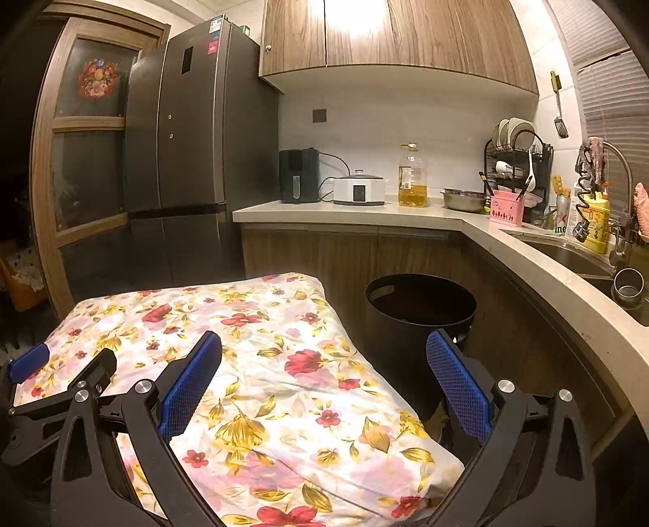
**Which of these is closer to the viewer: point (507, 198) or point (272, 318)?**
point (272, 318)

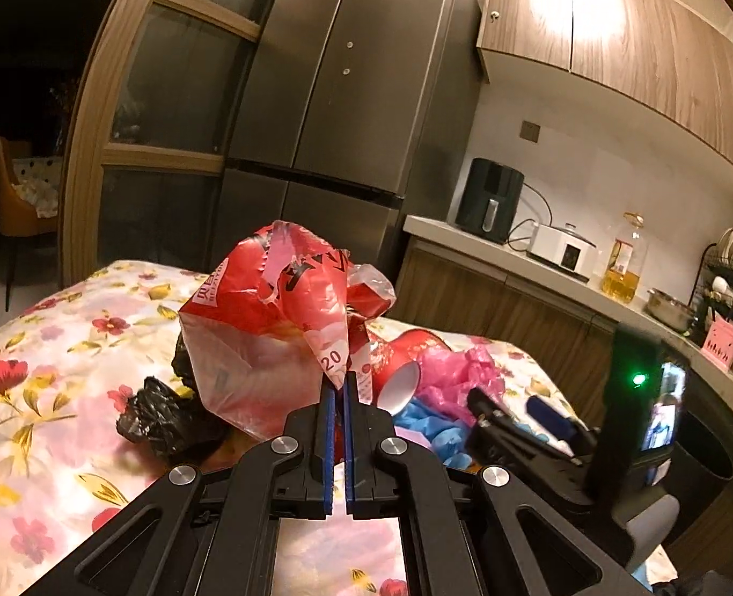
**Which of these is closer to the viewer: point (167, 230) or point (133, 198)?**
point (133, 198)

